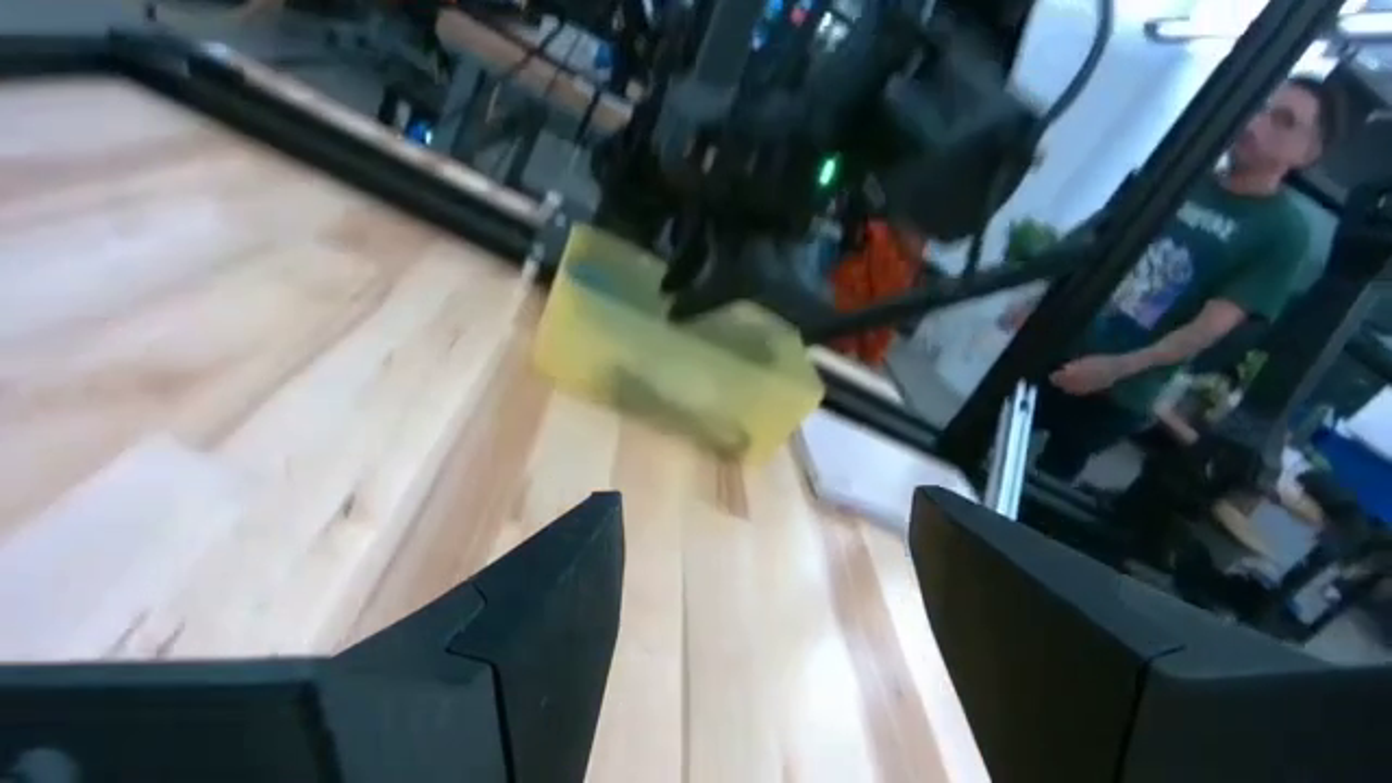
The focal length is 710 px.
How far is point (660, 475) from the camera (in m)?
0.403
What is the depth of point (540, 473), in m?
0.348
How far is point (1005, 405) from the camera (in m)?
0.611
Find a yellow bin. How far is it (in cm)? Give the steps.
Location: (712, 377)
Opposite edges: (551, 293), (803, 417)
Apparent size = sqrt((803 - 551)^2 + (417 - 293)^2) = 281 px
Actual size: about 17.7 cm
Depth = focal length * actual size / apparent size = 710 * 17.7 / 281 = 44.7 cm
